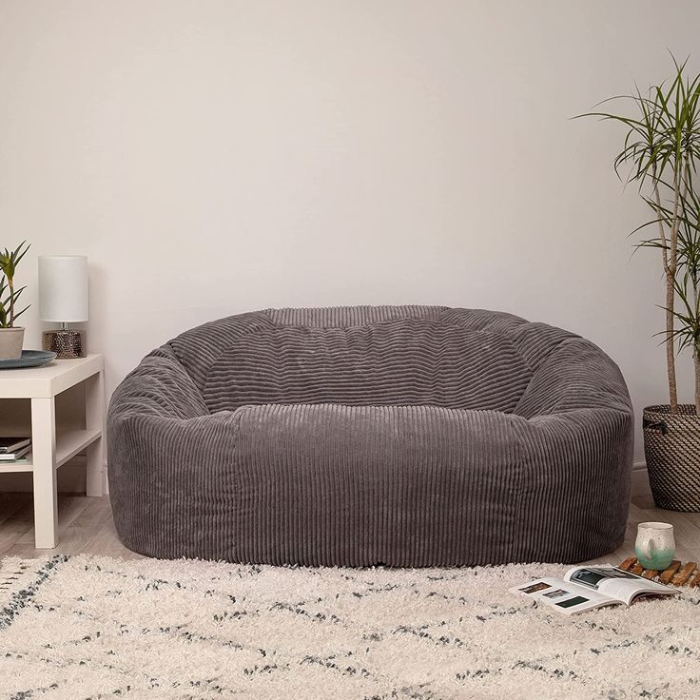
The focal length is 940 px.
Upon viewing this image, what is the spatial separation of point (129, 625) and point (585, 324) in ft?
8.40

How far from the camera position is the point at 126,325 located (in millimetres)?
3941

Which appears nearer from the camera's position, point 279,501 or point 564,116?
point 279,501

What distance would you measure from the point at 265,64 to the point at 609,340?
1.91 m

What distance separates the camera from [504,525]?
2803mm

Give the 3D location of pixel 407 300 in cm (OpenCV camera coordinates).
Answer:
(25, -22, 406)

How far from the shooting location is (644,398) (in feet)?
13.8

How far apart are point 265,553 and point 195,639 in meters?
0.63

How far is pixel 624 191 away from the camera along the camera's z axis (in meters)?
4.11

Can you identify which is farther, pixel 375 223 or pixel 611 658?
pixel 375 223

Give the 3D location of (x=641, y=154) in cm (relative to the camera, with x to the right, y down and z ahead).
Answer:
(127, -85, 411)

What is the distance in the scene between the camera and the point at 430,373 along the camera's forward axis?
11.8 feet

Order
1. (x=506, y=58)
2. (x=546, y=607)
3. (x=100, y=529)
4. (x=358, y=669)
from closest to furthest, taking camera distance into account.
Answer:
(x=358, y=669) < (x=546, y=607) < (x=100, y=529) < (x=506, y=58)

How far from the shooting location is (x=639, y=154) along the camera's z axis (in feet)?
13.4

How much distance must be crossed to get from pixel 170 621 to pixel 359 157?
228 cm

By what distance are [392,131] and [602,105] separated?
92cm

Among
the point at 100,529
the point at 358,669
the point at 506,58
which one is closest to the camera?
the point at 358,669

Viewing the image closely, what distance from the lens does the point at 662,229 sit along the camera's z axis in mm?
3658

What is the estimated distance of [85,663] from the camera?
6.76 feet

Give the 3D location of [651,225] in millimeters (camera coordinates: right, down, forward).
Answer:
(1327, -547, 4145)

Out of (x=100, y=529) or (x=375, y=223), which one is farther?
(x=375, y=223)

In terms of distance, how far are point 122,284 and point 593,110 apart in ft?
7.04

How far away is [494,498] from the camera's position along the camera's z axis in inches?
110
